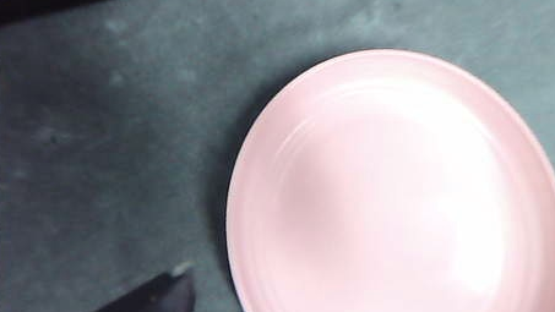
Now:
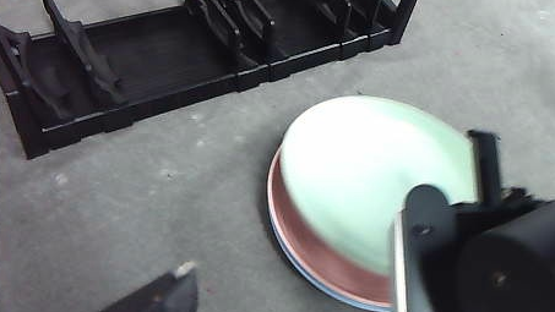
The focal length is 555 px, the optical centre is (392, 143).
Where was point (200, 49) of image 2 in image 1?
out of view
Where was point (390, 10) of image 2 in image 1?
out of view
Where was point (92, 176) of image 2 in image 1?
out of view
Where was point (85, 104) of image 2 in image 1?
out of view
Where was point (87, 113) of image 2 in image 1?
out of view
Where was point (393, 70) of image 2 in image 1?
out of view
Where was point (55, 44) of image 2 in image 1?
out of view
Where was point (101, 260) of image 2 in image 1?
out of view
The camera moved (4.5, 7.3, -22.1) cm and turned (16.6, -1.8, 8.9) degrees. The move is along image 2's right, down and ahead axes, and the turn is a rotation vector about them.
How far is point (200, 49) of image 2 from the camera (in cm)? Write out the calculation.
Match in image 1: out of view, so can't triangulate
Estimated depth ≈ 56.8 cm
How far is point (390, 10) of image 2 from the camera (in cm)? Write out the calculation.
Match in image 1: out of view, so can't triangulate
Estimated depth ≈ 64.4 cm
